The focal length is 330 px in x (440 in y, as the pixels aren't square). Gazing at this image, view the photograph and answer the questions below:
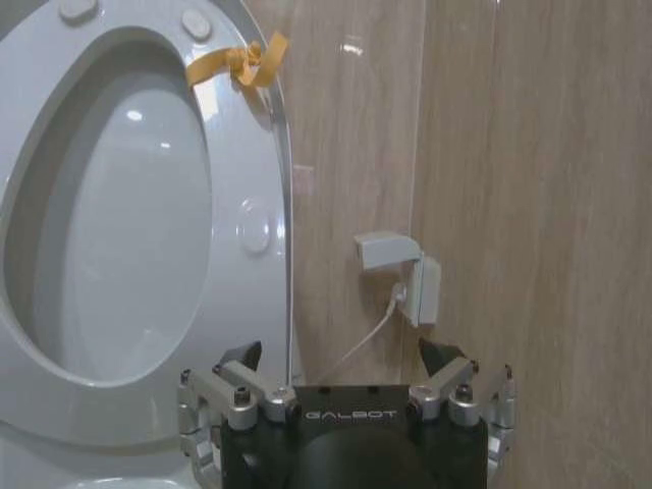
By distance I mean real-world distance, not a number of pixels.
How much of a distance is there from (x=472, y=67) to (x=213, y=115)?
1.482 feet

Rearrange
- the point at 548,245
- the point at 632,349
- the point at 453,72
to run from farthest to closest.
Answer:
1. the point at 453,72
2. the point at 548,245
3. the point at 632,349

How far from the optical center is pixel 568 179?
1.260 feet

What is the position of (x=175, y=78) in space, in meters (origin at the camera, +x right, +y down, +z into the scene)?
(-0.192, -0.160, 0.413)

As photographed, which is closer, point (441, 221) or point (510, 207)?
point (510, 207)

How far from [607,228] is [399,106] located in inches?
17.67

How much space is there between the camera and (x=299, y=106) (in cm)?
68.5

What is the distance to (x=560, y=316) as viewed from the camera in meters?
0.383

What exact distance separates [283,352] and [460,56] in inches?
20.95

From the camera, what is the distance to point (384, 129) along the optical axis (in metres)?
0.707

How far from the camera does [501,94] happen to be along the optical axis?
49.9 centimetres

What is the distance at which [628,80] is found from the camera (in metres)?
0.335

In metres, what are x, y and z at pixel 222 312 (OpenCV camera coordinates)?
(-0.107, 0.048, 0.334)

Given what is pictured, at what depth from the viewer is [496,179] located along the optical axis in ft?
1.630

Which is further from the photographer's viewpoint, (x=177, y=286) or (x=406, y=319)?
(x=406, y=319)

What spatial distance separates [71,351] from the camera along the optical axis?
359mm

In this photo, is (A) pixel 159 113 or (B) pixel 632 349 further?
(A) pixel 159 113

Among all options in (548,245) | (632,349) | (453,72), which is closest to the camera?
(632,349)

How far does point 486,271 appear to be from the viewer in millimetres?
510

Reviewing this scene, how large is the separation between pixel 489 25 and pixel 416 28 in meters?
0.207

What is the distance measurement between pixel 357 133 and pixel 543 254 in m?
0.404

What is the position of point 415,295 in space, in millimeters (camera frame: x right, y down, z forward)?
(167, 68, 637)

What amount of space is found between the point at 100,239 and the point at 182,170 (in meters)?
0.111
